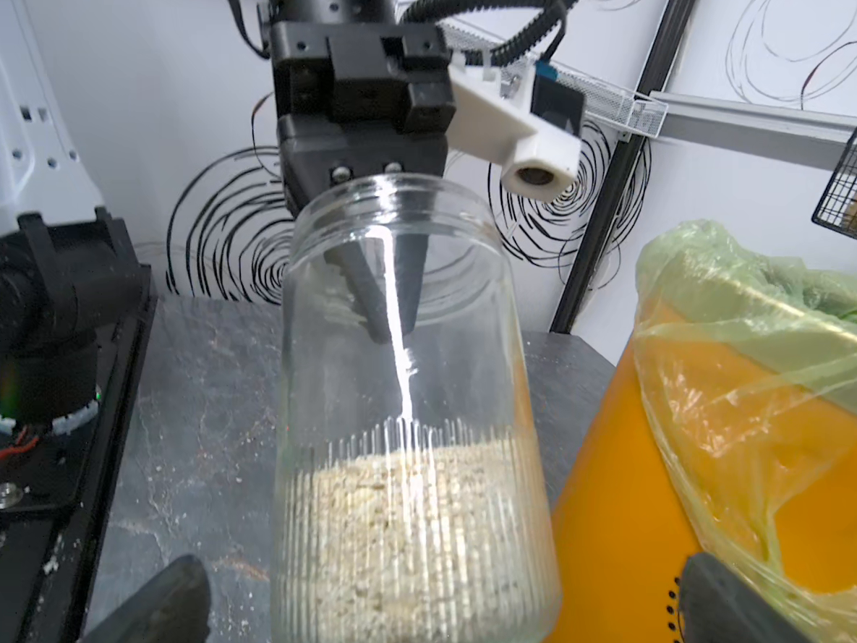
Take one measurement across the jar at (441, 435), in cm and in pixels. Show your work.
True size ≈ 7.2 cm
Edge pixels: (279, 435), (535, 435)
Apparent size = 535 − 279 = 256 px
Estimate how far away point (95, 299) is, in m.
0.33
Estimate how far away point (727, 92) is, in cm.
75.8
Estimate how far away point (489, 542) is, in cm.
11.5
